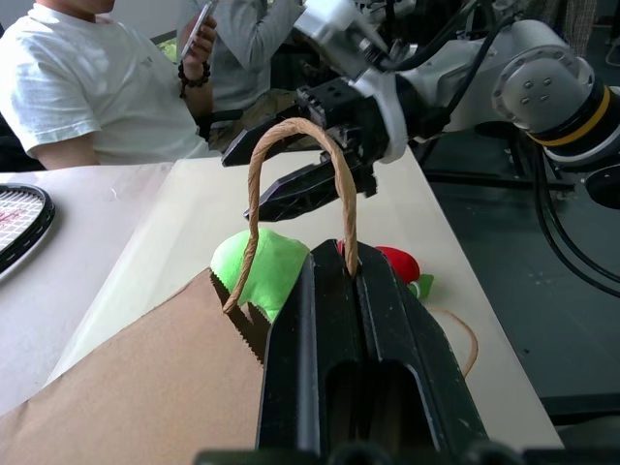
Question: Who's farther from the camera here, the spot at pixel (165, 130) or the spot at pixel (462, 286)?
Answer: the spot at pixel (165, 130)

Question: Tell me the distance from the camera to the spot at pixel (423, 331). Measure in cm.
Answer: 6.6 centimeters

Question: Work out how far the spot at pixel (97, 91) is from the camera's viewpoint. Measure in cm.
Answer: 76.4 centimeters

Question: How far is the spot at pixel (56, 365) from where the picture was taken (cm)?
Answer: 31.1 centimeters

